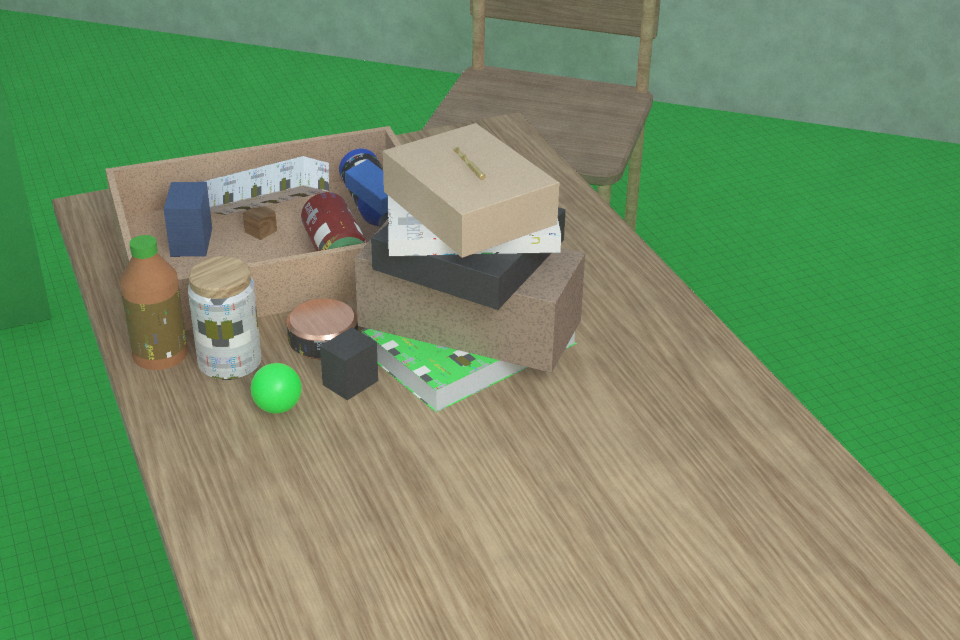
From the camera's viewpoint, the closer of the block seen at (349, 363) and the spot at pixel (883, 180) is the block seen at (349, 363).
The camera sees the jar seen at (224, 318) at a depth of 1.53 m.
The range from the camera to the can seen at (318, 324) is 1.62 m.
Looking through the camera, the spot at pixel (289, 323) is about 1.63 m away.
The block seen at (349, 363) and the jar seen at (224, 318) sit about 0.15 m from each other.
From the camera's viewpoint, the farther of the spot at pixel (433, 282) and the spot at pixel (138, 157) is the spot at pixel (138, 157).
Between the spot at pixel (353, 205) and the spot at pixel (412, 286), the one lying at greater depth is the spot at pixel (353, 205).
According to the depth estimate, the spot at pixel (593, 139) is 2.84 m from the camera.
